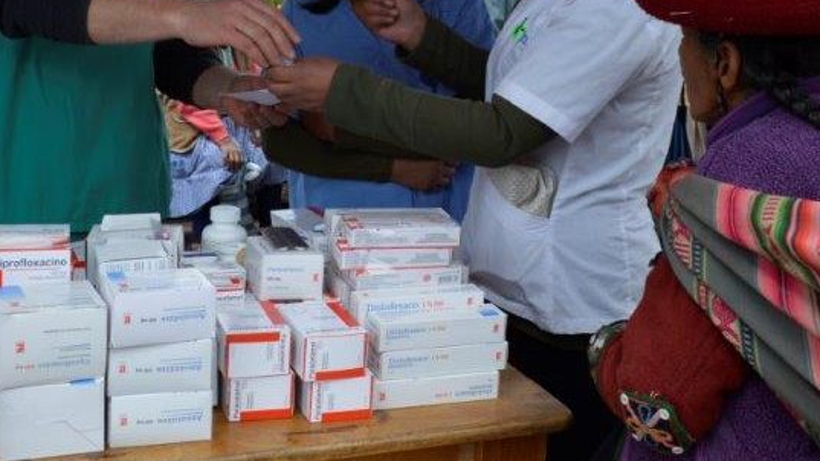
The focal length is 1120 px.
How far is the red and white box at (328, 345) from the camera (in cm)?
172.1
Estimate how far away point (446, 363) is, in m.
1.820
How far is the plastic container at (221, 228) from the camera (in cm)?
202.1
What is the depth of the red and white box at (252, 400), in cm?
171.9
